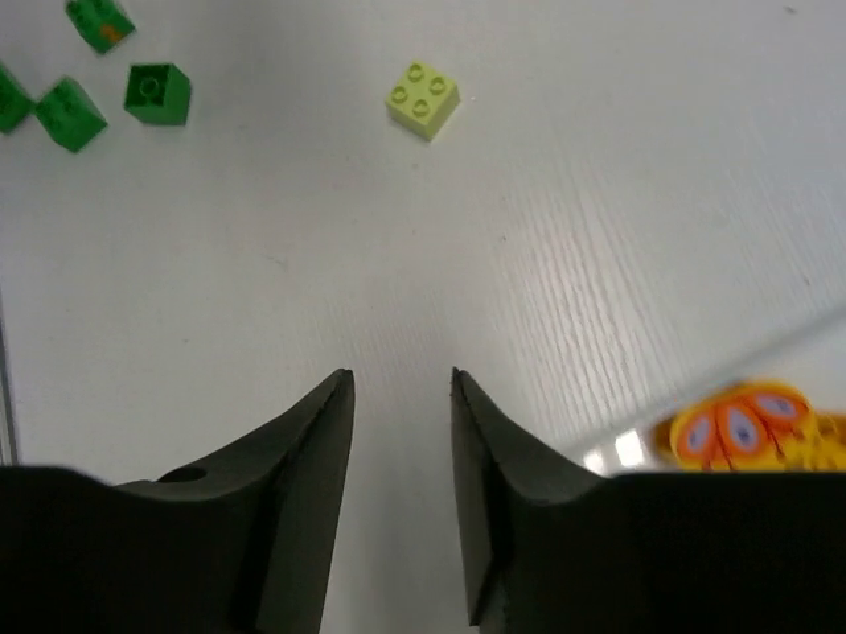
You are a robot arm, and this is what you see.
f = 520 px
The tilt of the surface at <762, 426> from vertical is 89 deg.
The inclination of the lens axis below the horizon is 76 deg.
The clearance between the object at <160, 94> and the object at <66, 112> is 28 millimeters.
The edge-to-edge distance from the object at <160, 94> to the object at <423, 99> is 141 millimeters.
